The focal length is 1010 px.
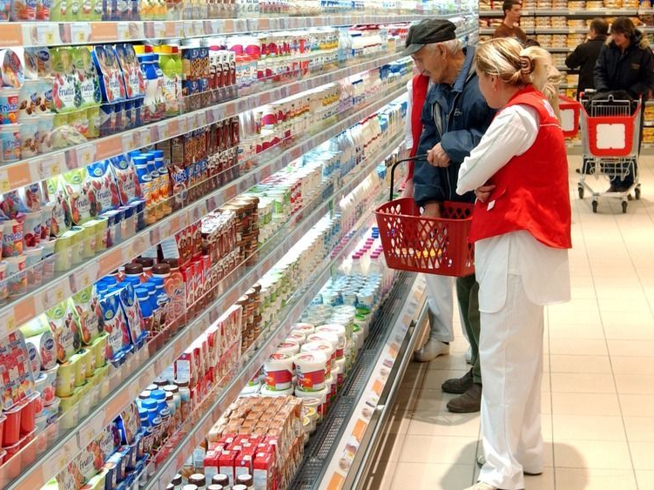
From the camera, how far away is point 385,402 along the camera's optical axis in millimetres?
4379

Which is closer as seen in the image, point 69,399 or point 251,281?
point 69,399

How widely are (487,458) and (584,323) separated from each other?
258 cm

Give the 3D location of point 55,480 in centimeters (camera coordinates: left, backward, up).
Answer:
(59, -221, -52)

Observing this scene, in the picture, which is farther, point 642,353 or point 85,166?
point 642,353

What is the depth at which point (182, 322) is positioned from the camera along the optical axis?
107 inches

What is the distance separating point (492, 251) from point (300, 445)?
1005mm

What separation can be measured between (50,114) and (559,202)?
2171mm

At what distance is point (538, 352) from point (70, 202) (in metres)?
2.20

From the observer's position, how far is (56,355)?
2.14m

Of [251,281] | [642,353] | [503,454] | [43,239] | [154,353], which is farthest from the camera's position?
[642,353]

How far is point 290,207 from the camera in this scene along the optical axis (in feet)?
13.1

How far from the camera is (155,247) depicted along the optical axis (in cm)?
284

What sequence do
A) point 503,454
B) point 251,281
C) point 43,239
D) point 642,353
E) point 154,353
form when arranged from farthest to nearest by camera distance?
1. point 642,353
2. point 503,454
3. point 251,281
4. point 154,353
5. point 43,239

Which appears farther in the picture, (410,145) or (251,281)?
(410,145)

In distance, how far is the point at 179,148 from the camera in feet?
9.29

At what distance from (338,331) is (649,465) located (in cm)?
144

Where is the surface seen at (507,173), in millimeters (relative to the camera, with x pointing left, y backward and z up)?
(-651, -3661, 258)

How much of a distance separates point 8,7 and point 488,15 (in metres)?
13.7

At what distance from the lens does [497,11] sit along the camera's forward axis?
14777mm

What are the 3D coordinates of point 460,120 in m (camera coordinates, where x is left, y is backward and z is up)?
(-0.58, -4.40, 0.54)

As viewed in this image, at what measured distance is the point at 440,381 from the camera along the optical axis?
5344 mm

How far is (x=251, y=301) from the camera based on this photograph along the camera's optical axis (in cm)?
345
